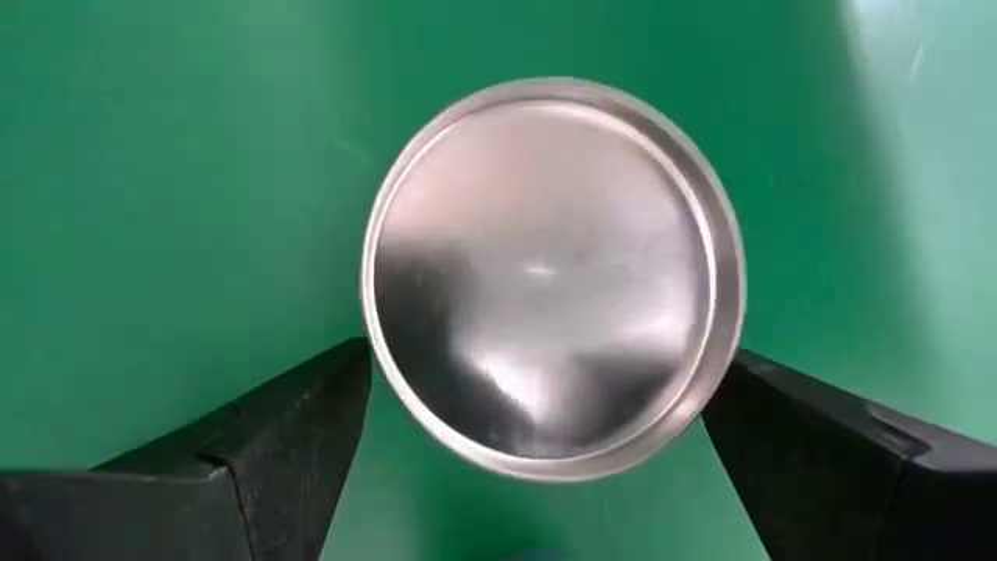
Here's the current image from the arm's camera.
<question>Camera frame question: should the TCP go up or down to point at the small silver round-topped can @ (553, 296)?</question>
<answer>Up.</answer>
